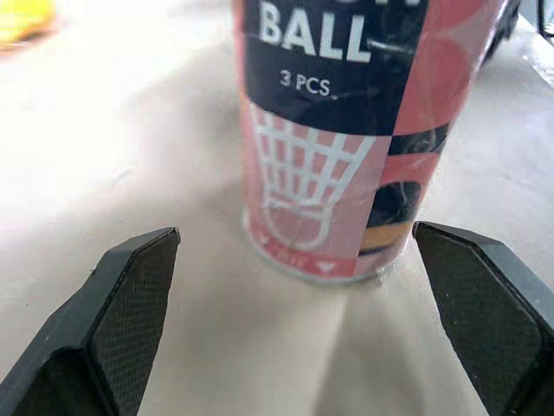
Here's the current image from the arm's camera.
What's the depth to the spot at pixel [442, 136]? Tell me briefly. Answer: From the lens, the spot at pixel [442, 136] is about 8.7 cm away.
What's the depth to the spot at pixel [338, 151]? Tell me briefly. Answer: From the lens, the spot at pixel [338, 151] is about 8.0 cm away.
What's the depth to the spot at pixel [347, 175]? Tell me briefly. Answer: From the lens, the spot at pixel [347, 175] is about 8.5 cm away.
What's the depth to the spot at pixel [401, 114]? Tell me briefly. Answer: From the lens, the spot at pixel [401, 114] is about 7.4 cm away.
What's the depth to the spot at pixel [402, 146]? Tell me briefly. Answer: From the lens, the spot at pixel [402, 146] is about 8.0 cm away.
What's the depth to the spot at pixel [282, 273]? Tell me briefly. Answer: From the lens, the spot at pixel [282, 273] is about 11.9 cm away.
